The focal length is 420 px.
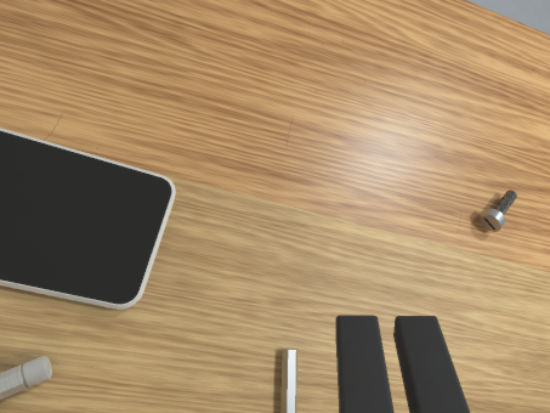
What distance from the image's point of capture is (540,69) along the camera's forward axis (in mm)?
351

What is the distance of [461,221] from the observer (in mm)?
280

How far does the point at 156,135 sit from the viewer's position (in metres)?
0.239

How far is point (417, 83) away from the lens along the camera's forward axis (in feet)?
0.998

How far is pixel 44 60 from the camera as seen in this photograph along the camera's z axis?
0.766ft

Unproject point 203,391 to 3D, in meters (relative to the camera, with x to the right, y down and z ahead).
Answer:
(-0.033, 0.087, 0.209)

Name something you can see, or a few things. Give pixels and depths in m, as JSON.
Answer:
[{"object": "phone", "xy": [38, 214], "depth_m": 0.203}, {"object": "bolt", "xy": [495, 215], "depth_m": 0.272}]

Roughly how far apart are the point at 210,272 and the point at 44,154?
9.8cm

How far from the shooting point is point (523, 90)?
0.336 m

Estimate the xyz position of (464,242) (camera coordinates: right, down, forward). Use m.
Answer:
(0.128, 0.024, 0.276)

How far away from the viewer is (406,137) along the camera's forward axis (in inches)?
11.30

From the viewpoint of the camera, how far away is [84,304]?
20.6cm
